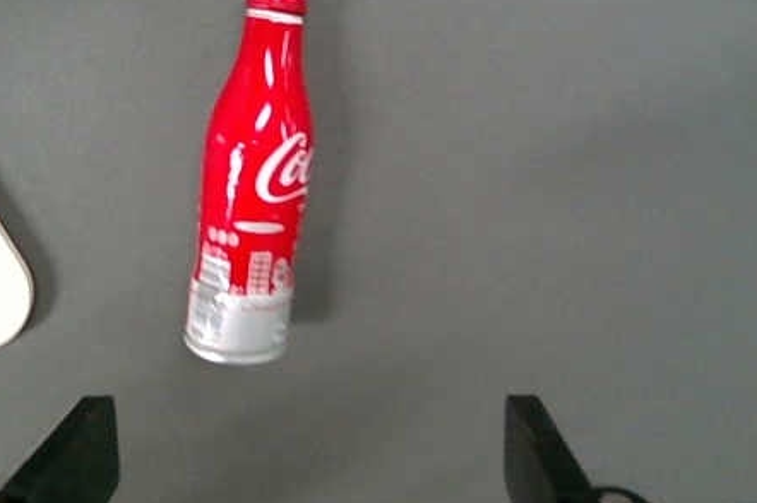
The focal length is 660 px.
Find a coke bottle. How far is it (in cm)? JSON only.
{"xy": [254, 190], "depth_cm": 30.1}
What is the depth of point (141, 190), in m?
0.355
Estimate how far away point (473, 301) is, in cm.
36.6
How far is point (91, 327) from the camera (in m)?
0.371
